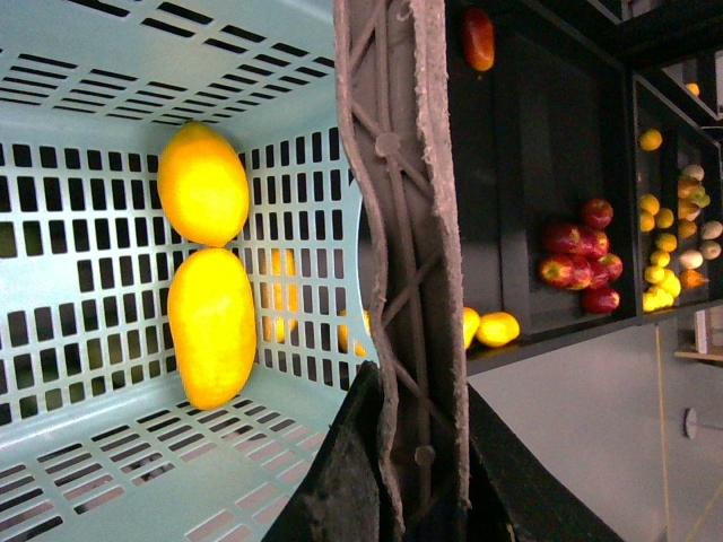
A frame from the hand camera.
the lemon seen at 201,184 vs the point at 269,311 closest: lemon seen at 201,184
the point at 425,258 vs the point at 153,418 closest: point at 425,258
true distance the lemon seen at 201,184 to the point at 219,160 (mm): 23
